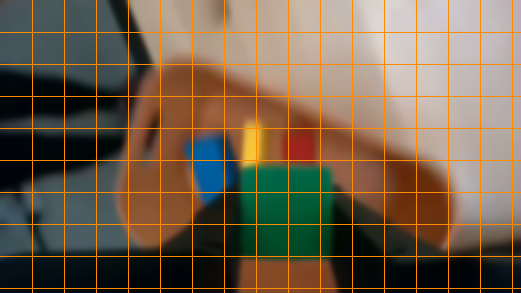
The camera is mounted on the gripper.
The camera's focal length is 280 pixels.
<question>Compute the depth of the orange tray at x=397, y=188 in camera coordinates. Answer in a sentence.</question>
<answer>It's 220 millimeters away.</answer>
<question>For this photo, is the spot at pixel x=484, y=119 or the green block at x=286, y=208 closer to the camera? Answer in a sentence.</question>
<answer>That would be the green block at x=286, y=208.</answer>
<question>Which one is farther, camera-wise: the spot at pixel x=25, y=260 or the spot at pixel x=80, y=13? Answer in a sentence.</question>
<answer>The spot at pixel x=80, y=13 is the more distant one.</answer>
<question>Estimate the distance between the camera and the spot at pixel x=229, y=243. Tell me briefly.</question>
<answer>Maybe 61 millimeters.</answer>
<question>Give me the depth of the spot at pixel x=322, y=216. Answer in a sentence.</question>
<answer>It's 86 millimeters away.</answer>
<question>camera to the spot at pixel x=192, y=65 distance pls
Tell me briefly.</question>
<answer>Estimated at 179 millimeters.</answer>
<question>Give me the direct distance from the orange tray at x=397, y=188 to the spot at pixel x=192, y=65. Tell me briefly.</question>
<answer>Approximately 181 millimeters.</answer>
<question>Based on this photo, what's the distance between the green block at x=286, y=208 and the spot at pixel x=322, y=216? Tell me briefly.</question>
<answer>Somewhere around 11 millimeters.</answer>
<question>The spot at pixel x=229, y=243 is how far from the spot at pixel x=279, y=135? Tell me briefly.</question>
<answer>187 millimeters</answer>
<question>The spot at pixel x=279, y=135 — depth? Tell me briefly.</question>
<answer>Looks like 244 millimeters.</answer>
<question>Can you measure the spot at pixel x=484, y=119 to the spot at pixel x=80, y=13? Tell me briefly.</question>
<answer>~1599 millimeters</answer>
